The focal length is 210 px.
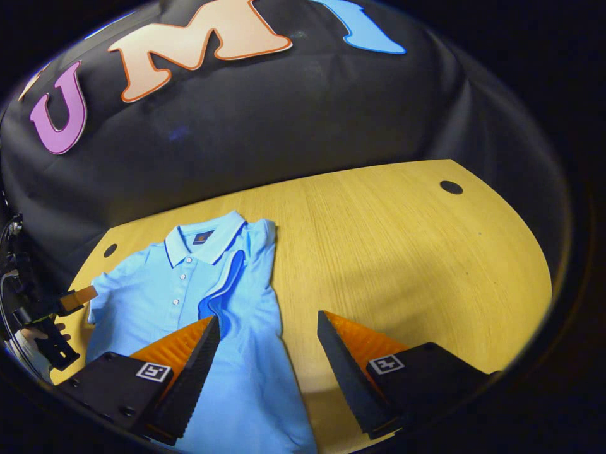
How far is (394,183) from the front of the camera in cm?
38.4

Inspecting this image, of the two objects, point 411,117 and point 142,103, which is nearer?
point 142,103

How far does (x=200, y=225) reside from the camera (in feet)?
1.184

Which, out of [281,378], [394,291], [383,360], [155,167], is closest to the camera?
[383,360]

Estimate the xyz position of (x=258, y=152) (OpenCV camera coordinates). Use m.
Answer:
(-0.086, -0.176, 0.383)

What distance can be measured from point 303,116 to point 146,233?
464 millimetres

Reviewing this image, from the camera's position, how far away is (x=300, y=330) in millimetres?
190

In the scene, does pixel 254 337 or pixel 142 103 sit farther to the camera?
pixel 142 103

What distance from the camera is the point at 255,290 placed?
0.226 metres

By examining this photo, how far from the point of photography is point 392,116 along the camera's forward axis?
0.368m

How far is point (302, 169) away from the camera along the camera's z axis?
1.430ft

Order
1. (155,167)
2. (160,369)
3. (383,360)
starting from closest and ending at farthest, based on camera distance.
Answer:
(160,369) < (383,360) < (155,167)

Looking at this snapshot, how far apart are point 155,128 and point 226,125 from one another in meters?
0.152

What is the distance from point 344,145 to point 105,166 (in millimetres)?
573

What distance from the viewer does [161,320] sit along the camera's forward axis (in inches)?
7.81

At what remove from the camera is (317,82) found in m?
0.293

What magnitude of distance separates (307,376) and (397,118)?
55.0 centimetres

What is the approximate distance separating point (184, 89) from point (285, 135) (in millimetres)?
233

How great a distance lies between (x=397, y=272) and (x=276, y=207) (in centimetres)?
24.5

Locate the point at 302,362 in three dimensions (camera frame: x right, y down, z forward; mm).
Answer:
(7, 153, 159)

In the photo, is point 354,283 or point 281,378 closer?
point 281,378

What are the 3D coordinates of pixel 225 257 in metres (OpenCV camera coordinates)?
(-0.113, 0.051, 0.277)

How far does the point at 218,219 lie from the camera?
36.3cm
